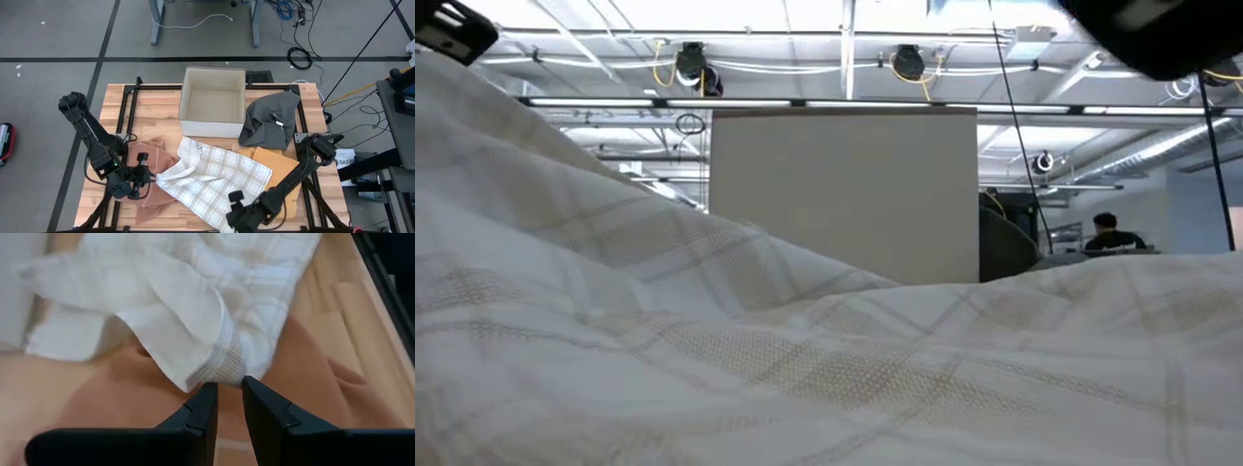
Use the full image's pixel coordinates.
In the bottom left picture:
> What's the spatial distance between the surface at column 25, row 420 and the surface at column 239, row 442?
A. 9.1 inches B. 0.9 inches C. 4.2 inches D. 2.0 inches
A
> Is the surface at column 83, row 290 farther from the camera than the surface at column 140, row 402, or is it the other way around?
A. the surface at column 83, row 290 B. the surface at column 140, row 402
A
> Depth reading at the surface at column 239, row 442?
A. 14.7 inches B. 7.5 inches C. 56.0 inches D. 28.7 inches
B
